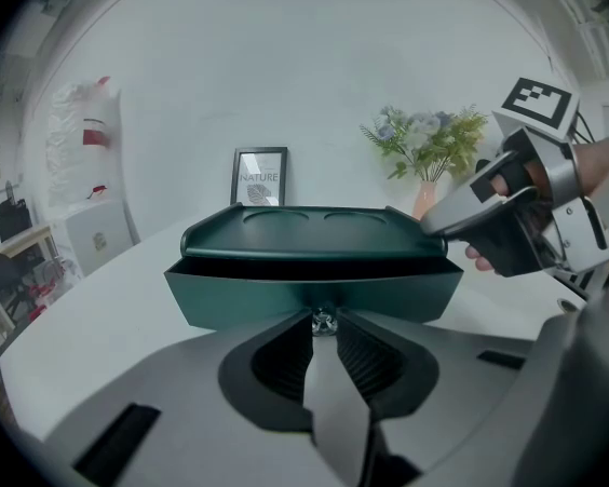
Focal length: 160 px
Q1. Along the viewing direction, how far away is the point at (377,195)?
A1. 45.8 cm

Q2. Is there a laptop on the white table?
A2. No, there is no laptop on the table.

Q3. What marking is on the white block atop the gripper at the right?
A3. It has a black square marker with a blocky white pattern inside.

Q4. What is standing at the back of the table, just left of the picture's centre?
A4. It is a black-framed picture with a leaf and the word "NATURE" on it.

